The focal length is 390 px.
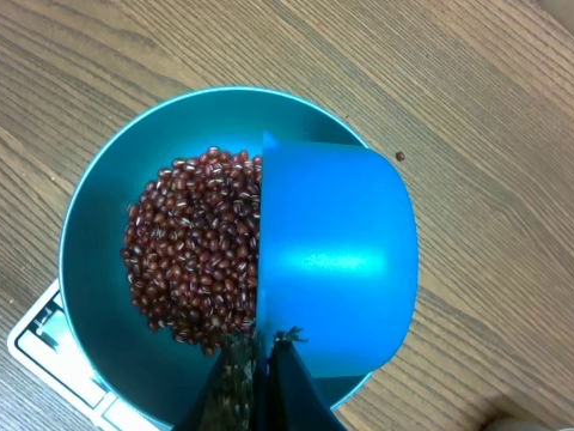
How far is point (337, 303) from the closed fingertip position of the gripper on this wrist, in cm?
2.3

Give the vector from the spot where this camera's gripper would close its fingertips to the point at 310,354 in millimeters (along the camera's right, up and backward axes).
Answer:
(11, -4, -12)

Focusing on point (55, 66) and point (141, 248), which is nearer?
point (141, 248)

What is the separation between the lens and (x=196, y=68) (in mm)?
286

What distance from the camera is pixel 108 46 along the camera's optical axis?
0.901ft

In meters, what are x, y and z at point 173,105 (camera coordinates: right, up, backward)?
(-0.054, 0.052, -0.182)

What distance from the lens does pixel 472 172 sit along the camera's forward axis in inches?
12.67

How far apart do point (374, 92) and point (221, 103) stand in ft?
0.527

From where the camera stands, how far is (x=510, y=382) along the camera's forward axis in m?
0.316

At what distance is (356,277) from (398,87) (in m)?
0.250

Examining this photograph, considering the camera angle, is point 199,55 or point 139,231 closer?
point 139,231

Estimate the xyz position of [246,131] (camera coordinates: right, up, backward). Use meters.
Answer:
(-0.023, 0.048, -0.222)

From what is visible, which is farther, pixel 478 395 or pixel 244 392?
pixel 478 395

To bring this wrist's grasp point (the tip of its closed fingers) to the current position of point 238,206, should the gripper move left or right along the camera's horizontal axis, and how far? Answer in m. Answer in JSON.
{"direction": "left", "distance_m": 0.024}

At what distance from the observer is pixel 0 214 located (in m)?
0.255

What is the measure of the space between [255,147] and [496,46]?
0.242 meters

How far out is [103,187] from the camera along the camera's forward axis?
0.607ft

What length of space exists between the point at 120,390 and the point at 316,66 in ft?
0.836

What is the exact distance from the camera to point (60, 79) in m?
0.267

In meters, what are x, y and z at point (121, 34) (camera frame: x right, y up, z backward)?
(-0.122, 0.133, -0.277)

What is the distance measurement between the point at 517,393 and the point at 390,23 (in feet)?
1.031

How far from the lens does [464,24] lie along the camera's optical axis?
0.329 m

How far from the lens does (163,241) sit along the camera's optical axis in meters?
0.216

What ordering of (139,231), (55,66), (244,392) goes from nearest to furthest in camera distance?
(244,392) < (139,231) < (55,66)

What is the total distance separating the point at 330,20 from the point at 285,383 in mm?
304

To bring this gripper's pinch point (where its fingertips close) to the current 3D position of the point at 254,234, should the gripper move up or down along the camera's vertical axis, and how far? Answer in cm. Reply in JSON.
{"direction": "up", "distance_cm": 2.4}

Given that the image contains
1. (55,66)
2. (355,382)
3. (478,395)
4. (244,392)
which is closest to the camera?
(244,392)
